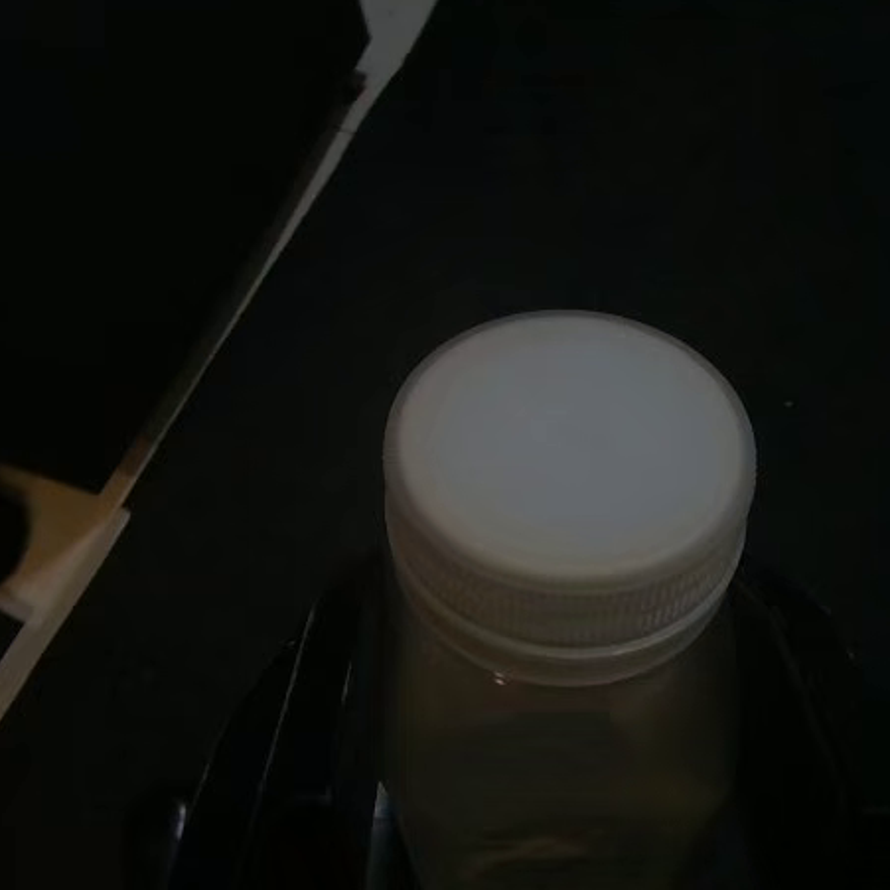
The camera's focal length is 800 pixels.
> Is the width of the white cap above 0.6 inches? Reply YES or NO.
YES
> Where along the depth axis is the white cap, counting from the camera in inches? Digits only.
2.9
